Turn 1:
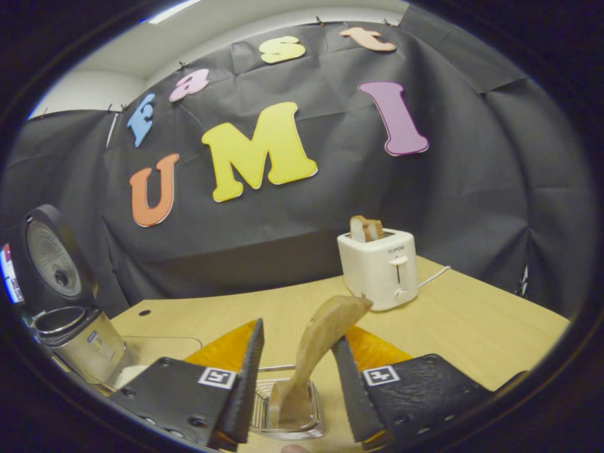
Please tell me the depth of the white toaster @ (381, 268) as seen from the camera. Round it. ~14 in
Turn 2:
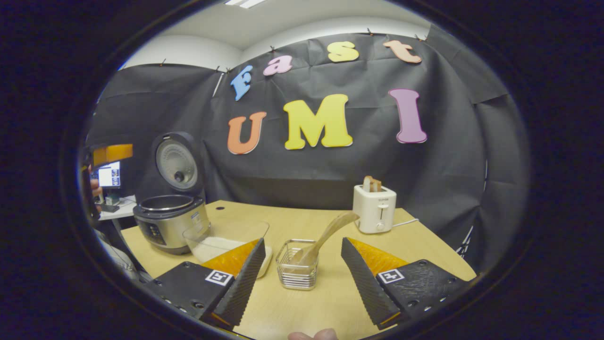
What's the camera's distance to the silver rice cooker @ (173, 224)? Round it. ~11 in
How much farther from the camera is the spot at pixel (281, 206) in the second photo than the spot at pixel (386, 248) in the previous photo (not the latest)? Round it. 21 in
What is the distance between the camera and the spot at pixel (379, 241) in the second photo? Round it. ~17 in
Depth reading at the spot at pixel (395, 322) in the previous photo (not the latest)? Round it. ~13 in
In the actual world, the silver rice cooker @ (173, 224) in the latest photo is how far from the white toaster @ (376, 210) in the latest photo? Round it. ~24 in
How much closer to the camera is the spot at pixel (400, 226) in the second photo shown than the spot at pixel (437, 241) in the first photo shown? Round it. 3 in
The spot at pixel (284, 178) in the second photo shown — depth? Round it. ~32 in
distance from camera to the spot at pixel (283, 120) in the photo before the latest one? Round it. ~22 in
